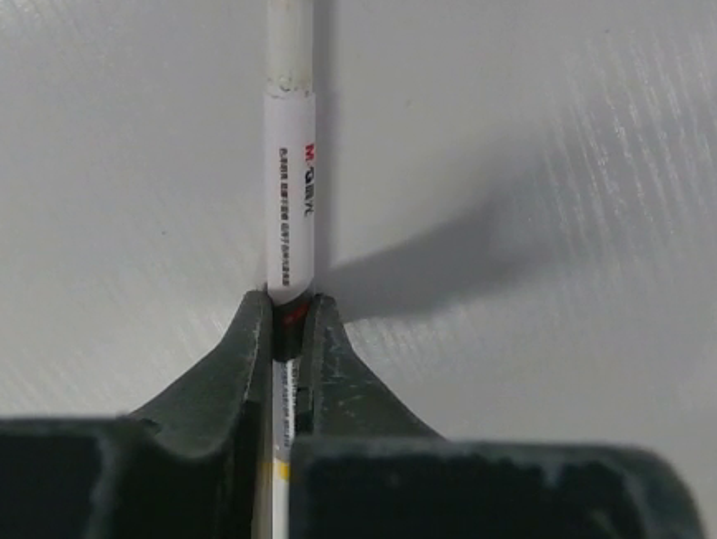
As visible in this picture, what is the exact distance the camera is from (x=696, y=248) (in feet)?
0.434

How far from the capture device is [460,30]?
0.113 metres

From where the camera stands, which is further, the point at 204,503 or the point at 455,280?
the point at 455,280

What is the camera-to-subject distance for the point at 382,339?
5.81 inches

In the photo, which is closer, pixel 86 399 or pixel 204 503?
pixel 204 503

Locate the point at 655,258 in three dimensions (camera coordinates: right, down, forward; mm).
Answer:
(60, -2, 134)

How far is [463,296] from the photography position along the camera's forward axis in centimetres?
14.1

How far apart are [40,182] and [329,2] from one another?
7.2cm

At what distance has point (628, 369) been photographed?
149 millimetres

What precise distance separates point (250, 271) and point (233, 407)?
0.061 metres

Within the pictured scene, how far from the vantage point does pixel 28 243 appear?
0.141 m

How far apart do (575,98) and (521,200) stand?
0.072ft

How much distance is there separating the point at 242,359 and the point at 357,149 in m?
0.048

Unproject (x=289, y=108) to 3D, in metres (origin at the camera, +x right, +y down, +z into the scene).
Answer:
(-0.013, -0.030, 0.119)

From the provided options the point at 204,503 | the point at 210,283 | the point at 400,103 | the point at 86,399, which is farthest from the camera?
the point at 86,399

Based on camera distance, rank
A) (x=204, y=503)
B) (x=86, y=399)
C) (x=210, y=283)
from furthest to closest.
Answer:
(x=86, y=399) → (x=210, y=283) → (x=204, y=503)

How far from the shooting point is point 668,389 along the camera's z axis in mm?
151

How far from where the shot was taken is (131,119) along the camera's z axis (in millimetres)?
125

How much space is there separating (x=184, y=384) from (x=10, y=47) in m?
0.077

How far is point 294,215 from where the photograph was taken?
0.130 m

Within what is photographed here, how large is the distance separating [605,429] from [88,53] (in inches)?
5.54

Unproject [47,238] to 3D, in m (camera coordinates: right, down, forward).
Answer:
(-0.069, -0.007, 0.140)

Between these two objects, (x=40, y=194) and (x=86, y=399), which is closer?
(x=40, y=194)
